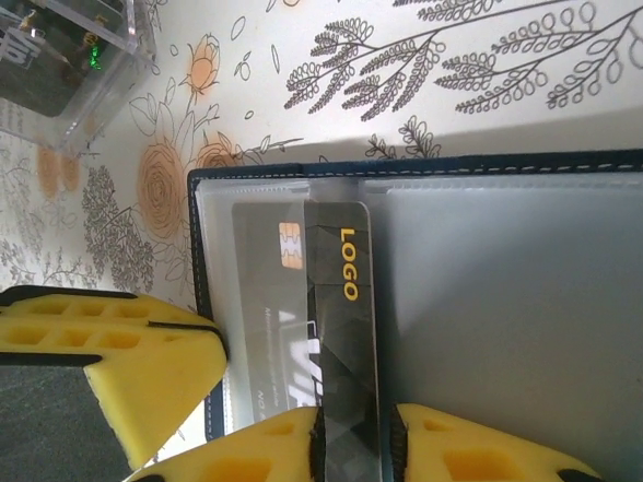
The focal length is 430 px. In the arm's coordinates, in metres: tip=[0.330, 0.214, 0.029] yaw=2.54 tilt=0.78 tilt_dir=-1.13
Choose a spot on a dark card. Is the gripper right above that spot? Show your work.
Dark card: pixel (345, 361)
Going straight down, the gripper lands at: (367, 419)
Error right in the picture ≈ -0.004 m
Error up in the picture ≈ 0.013 m
Picture right, in the arm's axes = (cos(yaw), sin(yaw)) = (cos(2.54), sin(2.54)) = (-0.824, 0.566)
Picture up, in the arm's axes = (-sin(yaw), cos(yaw)) = (-0.566, -0.824)
Move = error right × picture right + error up × picture up = -0.004 × (-0.824, 0.566) + 0.013 × (-0.566, -0.824) = (-0.004, -0.013) m
New position = tip + move = (0.330, 0.214) + (-0.004, -0.013) = (0.326, 0.201) m
Length of the move = √((-0.004)² + (-0.013)²) = 0.014 m
Lined up (within 0.02 m)? 0.014 < 0.02, so yes
